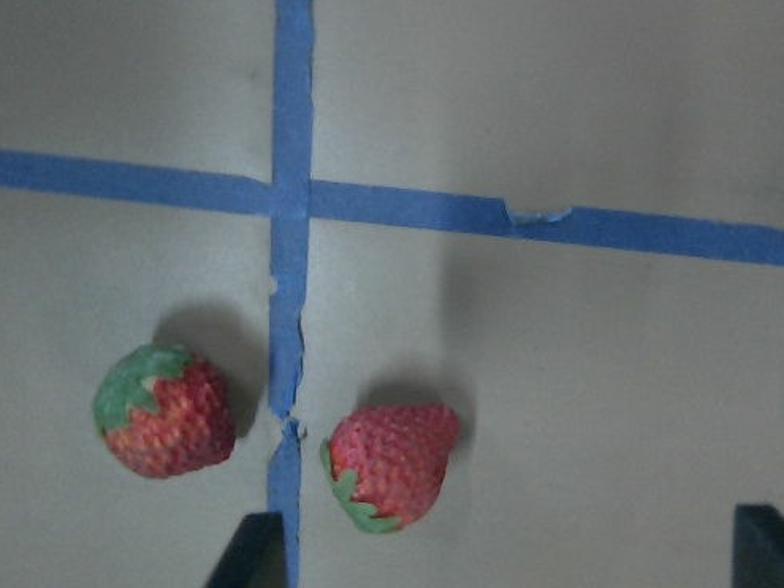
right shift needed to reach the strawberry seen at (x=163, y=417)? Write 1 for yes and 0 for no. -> 0
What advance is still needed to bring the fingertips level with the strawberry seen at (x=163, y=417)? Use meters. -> approx. 0.015 meters
